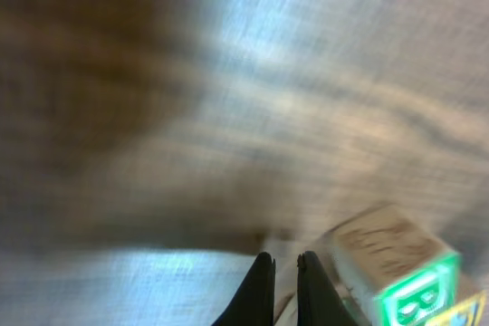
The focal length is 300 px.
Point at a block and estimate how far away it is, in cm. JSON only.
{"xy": [396, 263], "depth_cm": 9.3}
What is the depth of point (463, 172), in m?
0.123
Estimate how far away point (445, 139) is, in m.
0.111
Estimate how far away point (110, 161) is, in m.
0.073
